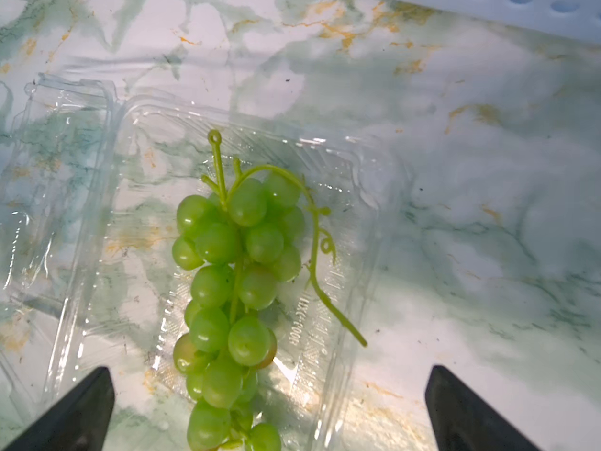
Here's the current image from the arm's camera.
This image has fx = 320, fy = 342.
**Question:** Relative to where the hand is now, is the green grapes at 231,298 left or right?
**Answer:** Hmm, left.

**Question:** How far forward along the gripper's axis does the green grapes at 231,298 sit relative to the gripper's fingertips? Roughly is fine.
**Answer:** The green grapes at 231,298: 2 inches.

